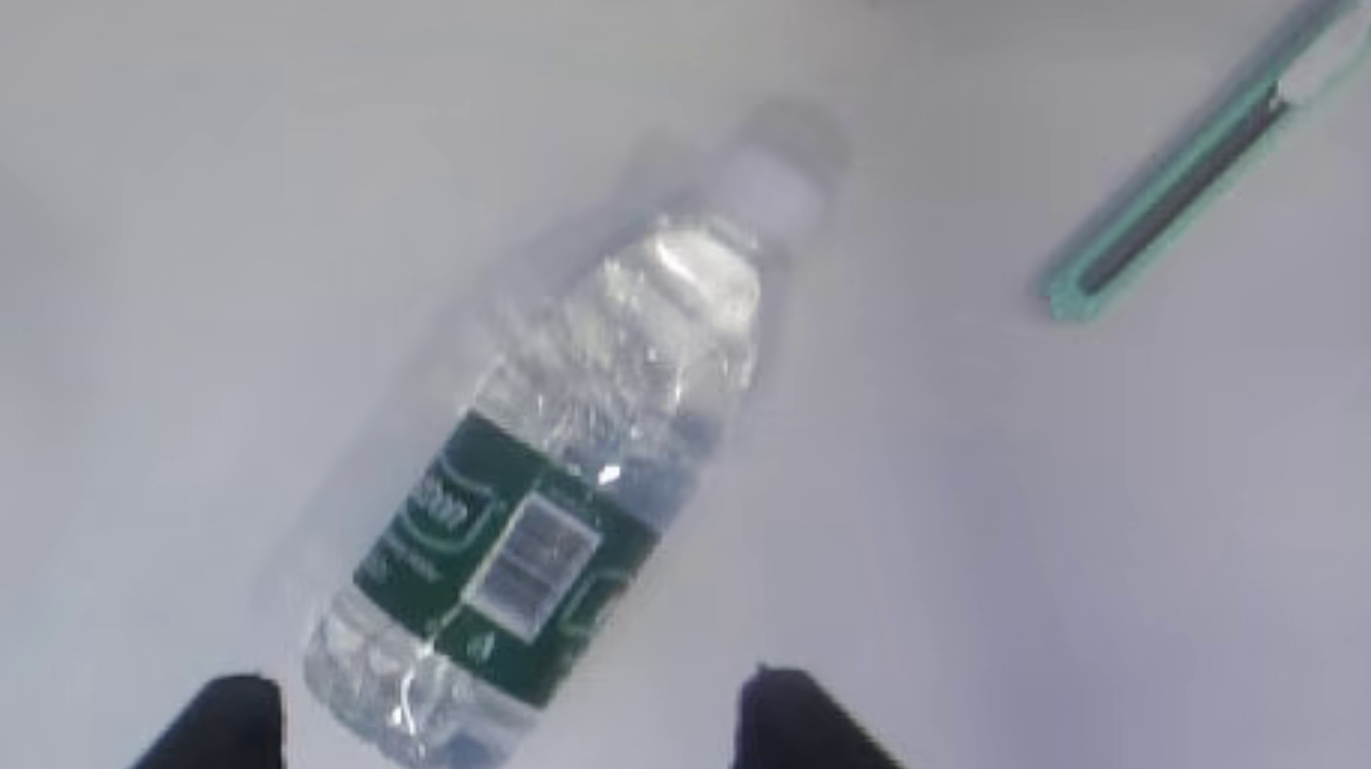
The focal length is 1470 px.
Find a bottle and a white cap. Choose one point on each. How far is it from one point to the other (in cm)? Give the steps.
Bottle: pixel (585, 441), depth: about 35.0 cm
White cap: pixel (764, 192), depth: about 36.3 cm
Gap in the image plane: about 7.6 cm
Depth gap = 36.3 - 35.0 = 1.3 cm
Total distance = sqrt(gap in the image plane^2 + depth gap^2) = sqrt(7.6^2 + 1.3^2) = 7.7 cm
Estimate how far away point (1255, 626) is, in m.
0.384
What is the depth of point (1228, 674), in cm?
38.4
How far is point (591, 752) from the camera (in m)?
0.399
